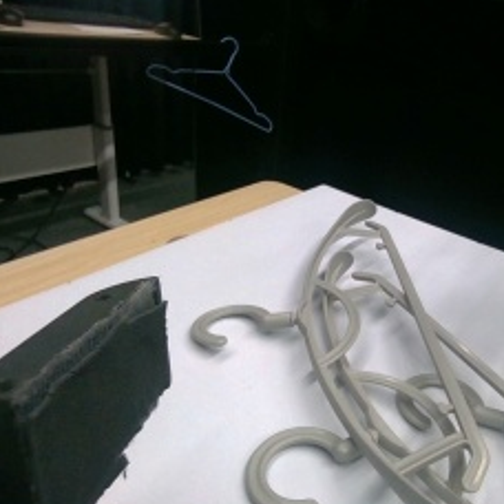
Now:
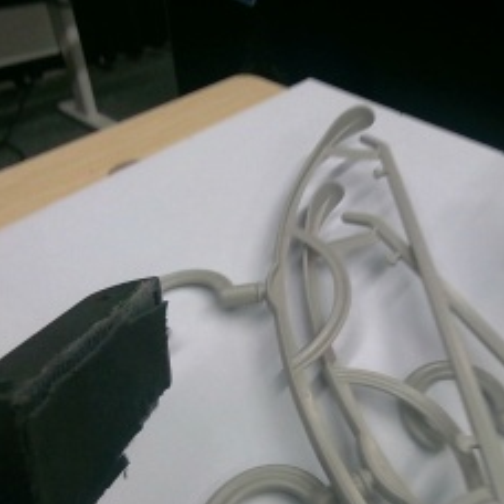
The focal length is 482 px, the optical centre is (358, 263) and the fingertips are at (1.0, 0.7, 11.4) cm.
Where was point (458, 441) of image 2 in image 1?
[440, 409]
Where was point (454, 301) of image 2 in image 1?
[438, 330]
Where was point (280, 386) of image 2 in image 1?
[310, 381]
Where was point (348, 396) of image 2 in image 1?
[360, 389]
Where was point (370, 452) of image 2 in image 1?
[377, 419]
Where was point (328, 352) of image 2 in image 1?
[343, 359]
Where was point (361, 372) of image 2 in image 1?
[370, 373]
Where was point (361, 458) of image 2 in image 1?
[369, 424]
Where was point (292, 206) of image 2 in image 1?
[314, 267]
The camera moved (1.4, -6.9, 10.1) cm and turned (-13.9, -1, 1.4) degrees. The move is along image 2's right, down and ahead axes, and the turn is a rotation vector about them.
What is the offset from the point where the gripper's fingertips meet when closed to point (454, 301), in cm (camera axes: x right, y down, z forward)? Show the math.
Match in image 1: (438, 330)
Lens distortion: small
Corrected for the turn = (438, 330) rotated by (13.9, 1, -1.4) degrees = (447, 210)
Parallax in y = 210 − 301 = -91 px
Pixels from centre = 210 − 263 = -53 px
Depth = (focal length × move down − pixels from centre × move ahead) / parallax = (482 × (-6.9) − (-53) × 10.1) / (-91) = (-3325.8 − (-535.3)) / (-91) = -2790.5 / (-91) = 30.7 cm
Right of the camera = (x − centre x) × depth / focal length = (454 − 358) × 30.7 / 482 = 6.1 cm
Down from the camera = (y − centre y) × depth / focal length = (301 − 263) × 30.7 / 482 = 2.4 cm
From the fingertips = (right, down, depth) − fingertips = (6.1, 2.4, 30.7) − (1.0, 0.7, 11.4) = (5.1, 1.7, 19.3) cm
Between the fingers? no
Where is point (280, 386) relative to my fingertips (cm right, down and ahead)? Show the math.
Match in image 1: (310, 381)
Lens distortion: small
Corrected for the turn = (310, 381) rotated by (13.9, 1, -1.4) degrees = (321, 263)
Parallax in y = 263 − 386 = -123 px
Pixels from centre = 263 − 263 = 0 px
Depth = (focal length × move down − pixels from centre × move ahead) / parallax = (482 × (-6.9) − 0 × 10.1) / (-123) = (-3325.8 − 0) / (-123) = -3325.8 / (-123) = 27.0 cm
Right of the camera = (x − centre x) × depth / focal length = (280 − 358) × 27.0 / 482 = -4.4 cm
Down from the camera = (y − centre y) × depth / focal length = (386 − 263) × 27.0 / 482 = 6.9 cm
From the fingertips = (right, down, depth) − fingertips = (-4.4, 6.9, 27.0) − (1.0, 0.7, 11.4) = (-5.4, 6.2, 15.6) cm
Between the fingers? no
